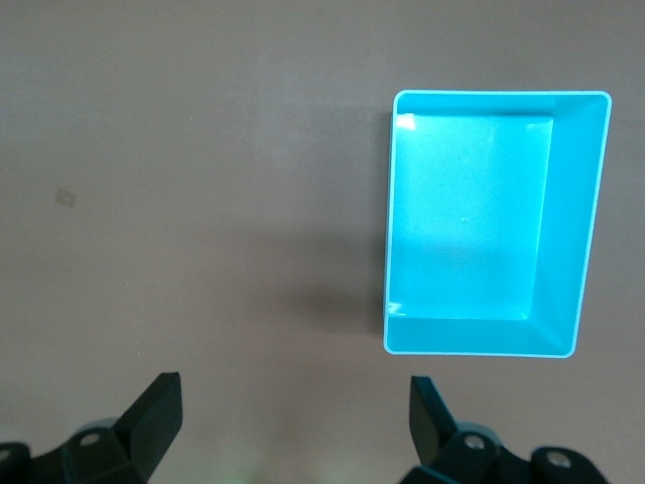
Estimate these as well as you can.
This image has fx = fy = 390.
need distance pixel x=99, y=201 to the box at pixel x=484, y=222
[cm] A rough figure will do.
Best guess: 56 cm.
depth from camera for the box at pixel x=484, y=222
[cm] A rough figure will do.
Roughly 56 cm.
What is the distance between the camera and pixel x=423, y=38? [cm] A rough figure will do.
Estimated at 52 cm.
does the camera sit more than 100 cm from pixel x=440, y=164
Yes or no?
no
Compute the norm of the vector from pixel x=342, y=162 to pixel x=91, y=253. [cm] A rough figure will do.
I'd say 40 cm.
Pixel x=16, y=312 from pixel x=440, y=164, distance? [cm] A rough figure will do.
Around 69 cm, point to point.
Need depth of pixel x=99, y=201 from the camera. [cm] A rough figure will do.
I'd estimate 58 cm.
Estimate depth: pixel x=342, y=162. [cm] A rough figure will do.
The depth is 55 cm.
